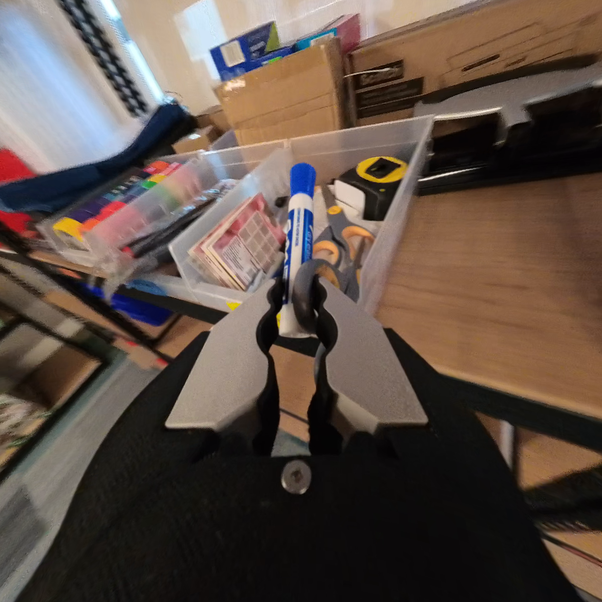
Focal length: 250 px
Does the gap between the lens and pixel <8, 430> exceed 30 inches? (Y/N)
Y
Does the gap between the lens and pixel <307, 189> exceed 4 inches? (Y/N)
Y
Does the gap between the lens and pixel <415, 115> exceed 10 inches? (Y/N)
Y
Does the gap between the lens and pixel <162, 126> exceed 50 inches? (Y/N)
N
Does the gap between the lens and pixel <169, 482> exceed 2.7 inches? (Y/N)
N
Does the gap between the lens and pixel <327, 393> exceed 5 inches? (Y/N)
N
